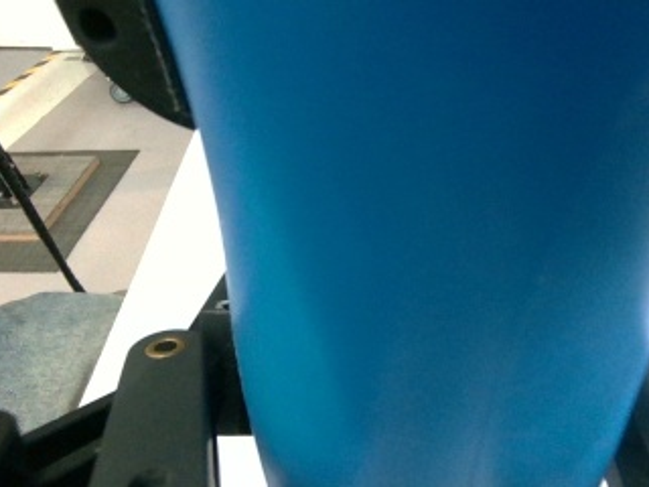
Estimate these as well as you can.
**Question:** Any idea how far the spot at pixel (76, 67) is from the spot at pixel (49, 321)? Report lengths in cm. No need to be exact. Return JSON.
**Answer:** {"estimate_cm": 234}

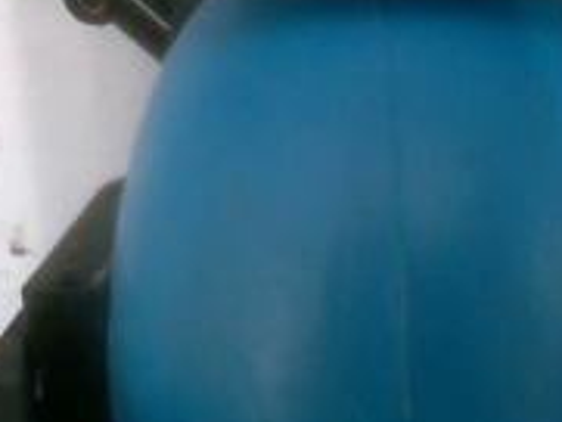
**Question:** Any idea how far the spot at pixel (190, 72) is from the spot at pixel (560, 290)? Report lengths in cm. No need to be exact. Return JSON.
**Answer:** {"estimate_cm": 5}

